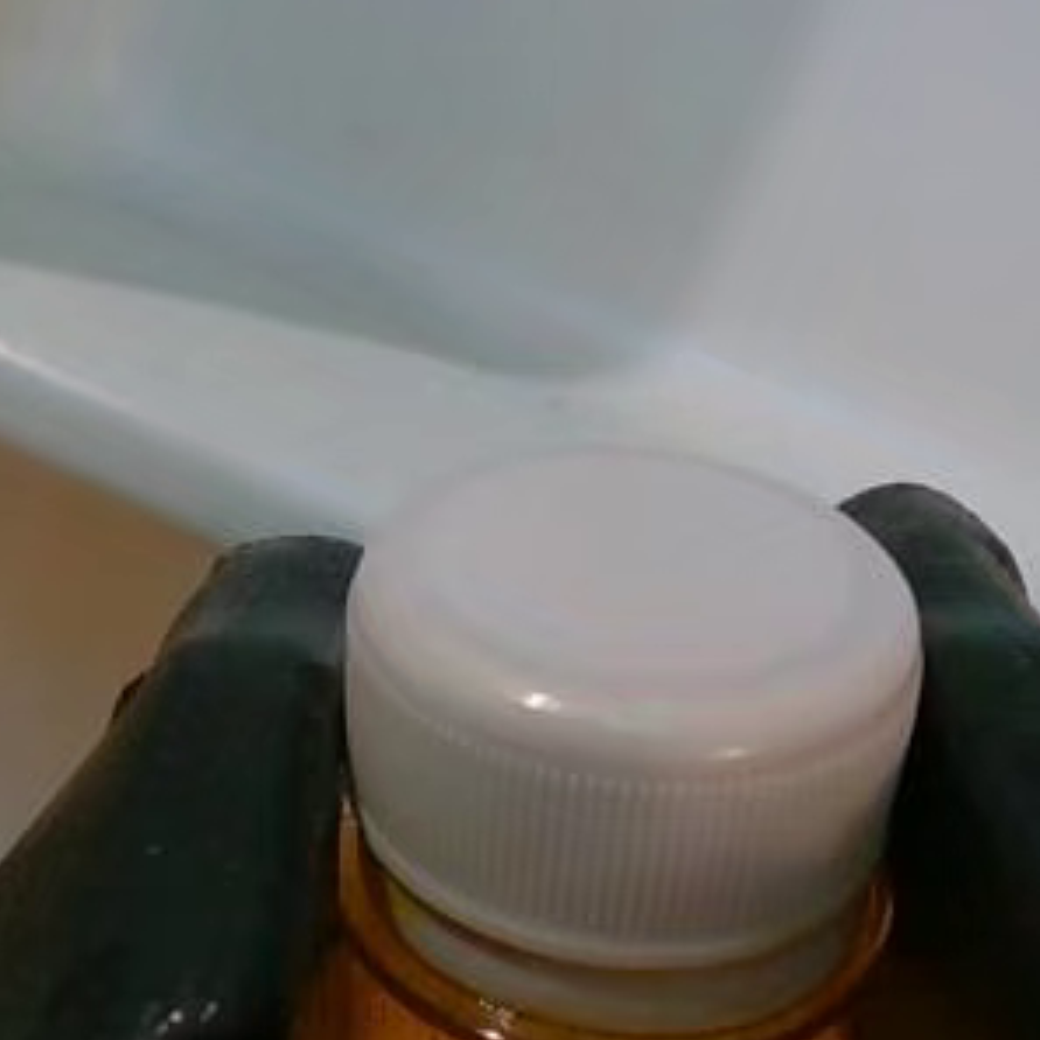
- required jaw opening for the white cap located at (632, 698): 1.1 in
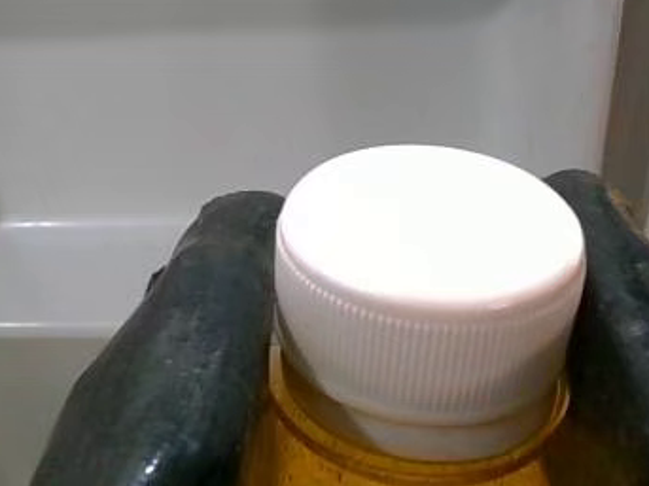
- required jaw opening for the white ribbed screw cap located at (428, 267): 1.0 in
